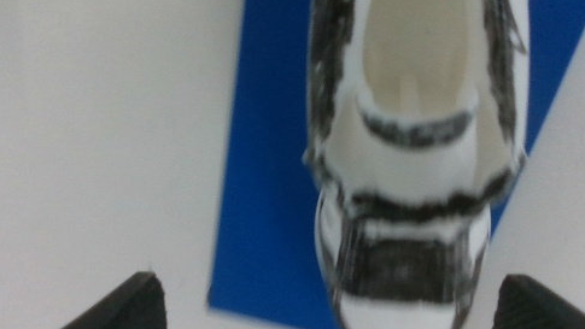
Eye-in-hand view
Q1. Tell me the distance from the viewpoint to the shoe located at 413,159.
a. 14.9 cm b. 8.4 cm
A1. a

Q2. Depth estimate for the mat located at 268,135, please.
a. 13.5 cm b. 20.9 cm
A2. b

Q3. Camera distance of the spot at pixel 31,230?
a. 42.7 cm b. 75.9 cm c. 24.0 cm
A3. c

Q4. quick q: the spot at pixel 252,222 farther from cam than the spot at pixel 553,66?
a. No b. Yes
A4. b

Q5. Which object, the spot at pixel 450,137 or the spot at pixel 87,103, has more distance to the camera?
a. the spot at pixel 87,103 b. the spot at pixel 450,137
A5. a

